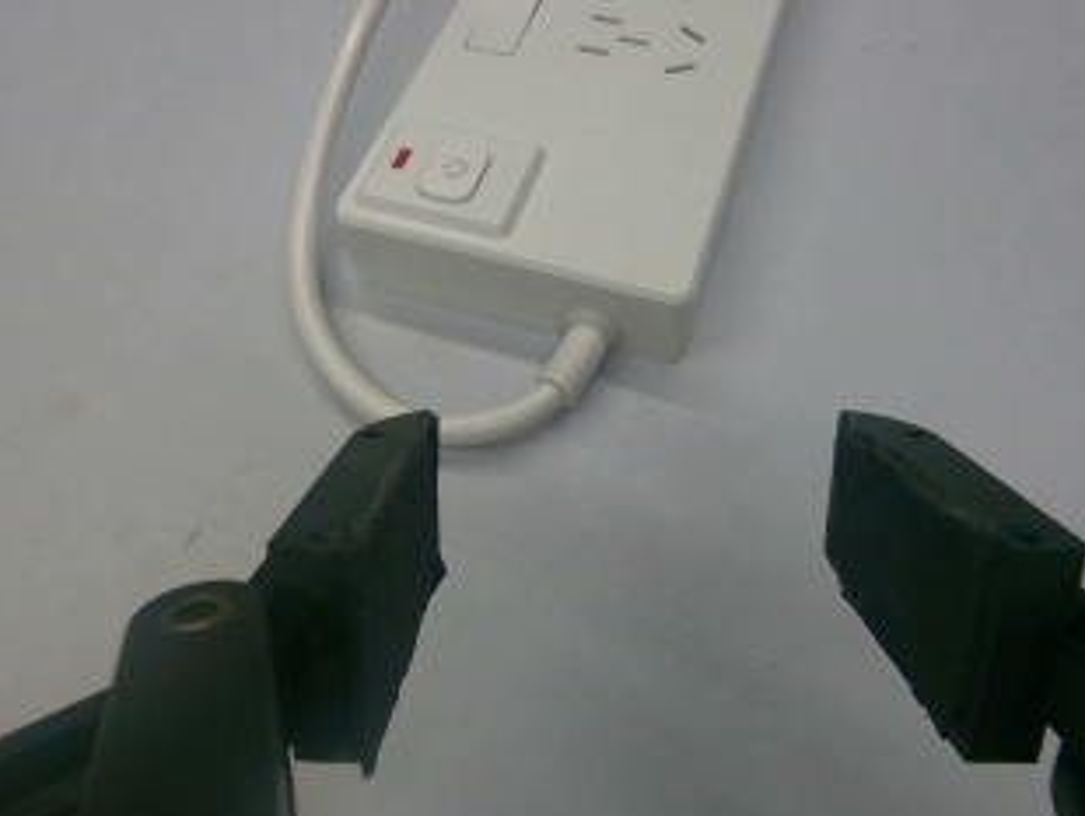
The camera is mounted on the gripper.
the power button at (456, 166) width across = 14 mm
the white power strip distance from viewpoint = 174 mm
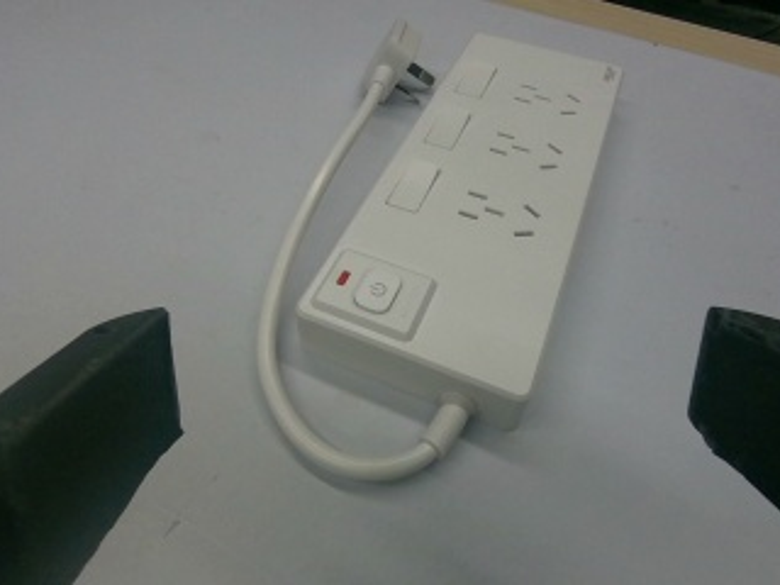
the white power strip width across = 83 mm
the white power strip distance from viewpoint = 187 mm
